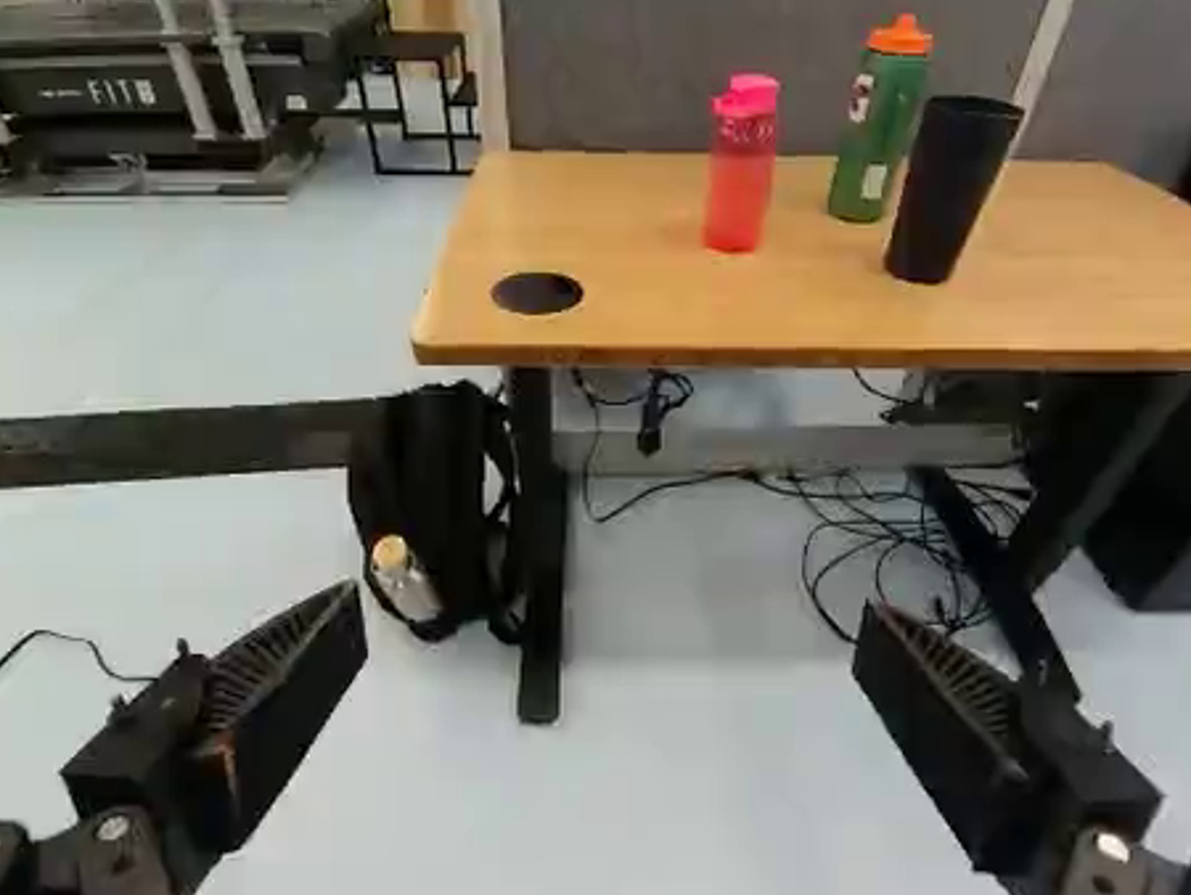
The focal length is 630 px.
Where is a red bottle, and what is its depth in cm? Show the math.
Location: (742, 173)
Endpoints: (710, 160), (774, 165)
Size in pixels = sqrt((774 - 710)**2 + (165 - 160)**2) = 64 px
True size ~ 6.9 cm
Depth = focal length * true size / size in pixels = 630 * 6.9 / 64 = 67.9 cm
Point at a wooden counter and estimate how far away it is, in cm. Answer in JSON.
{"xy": [665, 308], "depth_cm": 62.4}
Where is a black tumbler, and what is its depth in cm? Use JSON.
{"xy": [954, 191], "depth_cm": 61.0}
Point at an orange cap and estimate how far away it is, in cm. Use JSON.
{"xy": [901, 38], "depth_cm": 68.7}
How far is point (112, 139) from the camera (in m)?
2.648
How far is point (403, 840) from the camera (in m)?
0.879
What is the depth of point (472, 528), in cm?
103.8
